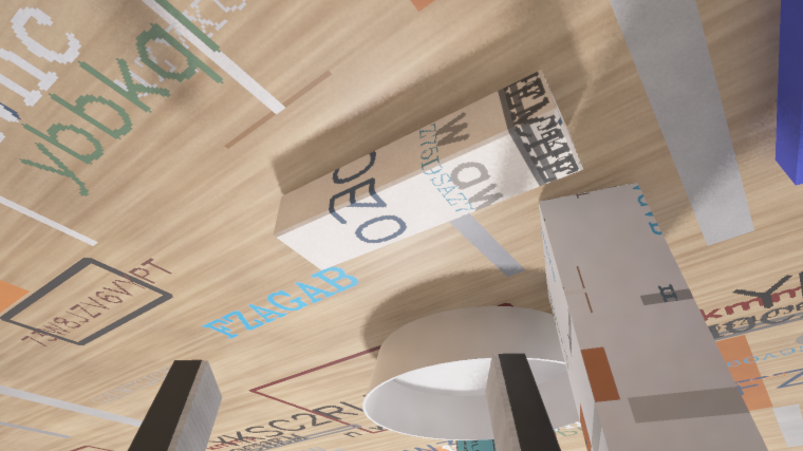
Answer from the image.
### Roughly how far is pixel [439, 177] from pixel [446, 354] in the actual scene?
About 94 millimetres

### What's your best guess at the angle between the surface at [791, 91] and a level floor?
About 90 deg

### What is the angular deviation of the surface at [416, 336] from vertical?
About 16 deg

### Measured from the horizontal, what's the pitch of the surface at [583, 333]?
About 90 deg

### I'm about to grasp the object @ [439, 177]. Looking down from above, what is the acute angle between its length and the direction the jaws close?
About 33 deg

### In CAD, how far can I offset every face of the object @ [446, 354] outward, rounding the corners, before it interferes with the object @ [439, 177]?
About 65 millimetres

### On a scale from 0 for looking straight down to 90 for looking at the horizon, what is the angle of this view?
About 51 deg

